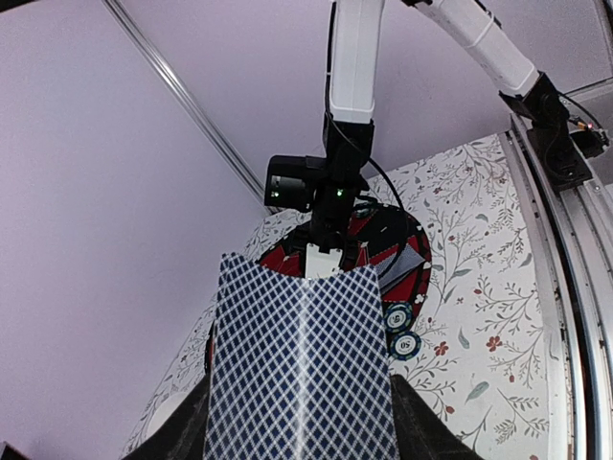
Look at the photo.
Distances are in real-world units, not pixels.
[INFO] pixel 424,65–pixel 387,419 distance: 72 centimetres
[INFO] pixel 102,405 z distance from camera: 50 centimetres
[INFO] pixel 424,65 depth beyond pixel 506,303: 30 centimetres
[INFO] depth to pixel 387,419: 7 centimetres
[INFO] camera-nearest of pixel 396,120 and pixel 532,218: pixel 532,218
